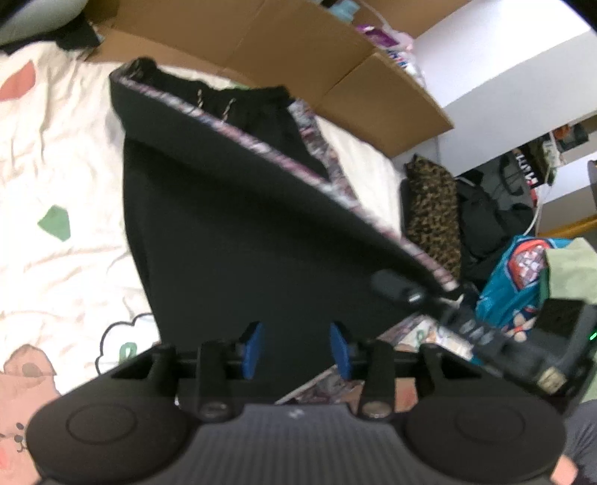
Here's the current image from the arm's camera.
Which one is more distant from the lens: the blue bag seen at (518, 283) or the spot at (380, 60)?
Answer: the blue bag seen at (518, 283)
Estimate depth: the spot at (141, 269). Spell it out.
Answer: twenty-eight centimetres
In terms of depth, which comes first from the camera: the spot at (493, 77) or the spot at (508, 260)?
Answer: the spot at (493, 77)
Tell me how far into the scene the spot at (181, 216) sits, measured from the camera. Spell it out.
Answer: twenty-nine centimetres
